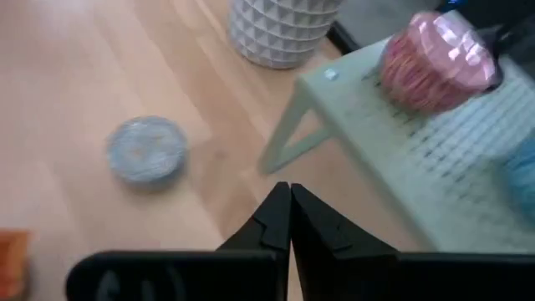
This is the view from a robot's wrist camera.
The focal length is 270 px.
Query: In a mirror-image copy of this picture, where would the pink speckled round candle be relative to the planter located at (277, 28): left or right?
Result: Left.
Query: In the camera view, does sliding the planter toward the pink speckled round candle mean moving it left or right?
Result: Right.
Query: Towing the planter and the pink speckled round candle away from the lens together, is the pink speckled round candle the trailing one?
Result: Yes.
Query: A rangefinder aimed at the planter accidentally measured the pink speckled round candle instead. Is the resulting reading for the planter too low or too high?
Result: Too low.
